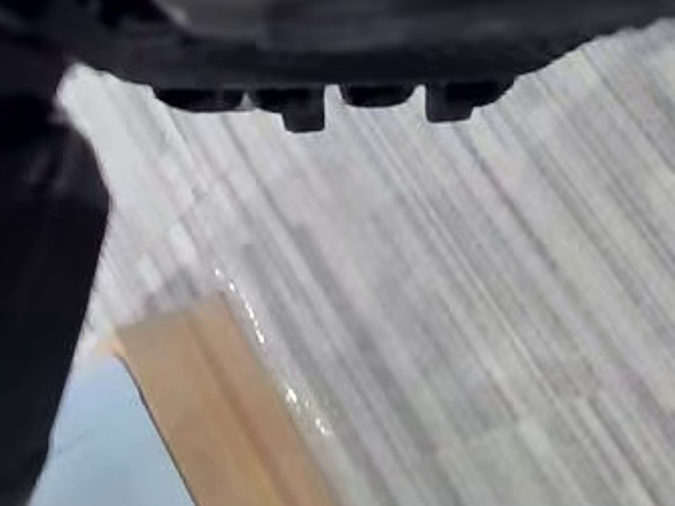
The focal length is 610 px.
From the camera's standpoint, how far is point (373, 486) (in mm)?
928

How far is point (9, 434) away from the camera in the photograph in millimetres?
62

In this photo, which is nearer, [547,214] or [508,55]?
[508,55]

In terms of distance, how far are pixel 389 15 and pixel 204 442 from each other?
84.7cm

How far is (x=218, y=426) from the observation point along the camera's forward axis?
86.1 centimetres

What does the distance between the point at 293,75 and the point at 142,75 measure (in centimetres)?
1.8

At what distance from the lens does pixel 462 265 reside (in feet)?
2.551

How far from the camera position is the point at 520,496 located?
808mm

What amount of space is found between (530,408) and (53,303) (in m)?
0.783

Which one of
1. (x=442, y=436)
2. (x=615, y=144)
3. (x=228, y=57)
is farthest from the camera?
(x=442, y=436)

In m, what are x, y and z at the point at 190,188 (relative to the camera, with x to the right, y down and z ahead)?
(-0.238, -0.104, 0.972)

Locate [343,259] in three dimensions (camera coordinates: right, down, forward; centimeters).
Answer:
(0.8, 0.9, 86.1)

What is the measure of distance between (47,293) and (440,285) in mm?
757

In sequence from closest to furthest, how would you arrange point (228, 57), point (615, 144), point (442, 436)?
point (228, 57), point (615, 144), point (442, 436)

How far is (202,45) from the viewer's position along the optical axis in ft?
0.207

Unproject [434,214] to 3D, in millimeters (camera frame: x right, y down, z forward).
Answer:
(119, -47, 777)

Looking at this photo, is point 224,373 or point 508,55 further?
point 224,373

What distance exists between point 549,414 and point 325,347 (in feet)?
1.011

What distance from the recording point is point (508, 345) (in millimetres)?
774

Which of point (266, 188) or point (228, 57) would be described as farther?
point (266, 188)

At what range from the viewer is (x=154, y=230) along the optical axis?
102.9cm

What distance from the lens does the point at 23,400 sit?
62 mm

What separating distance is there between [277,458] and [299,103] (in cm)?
88.1
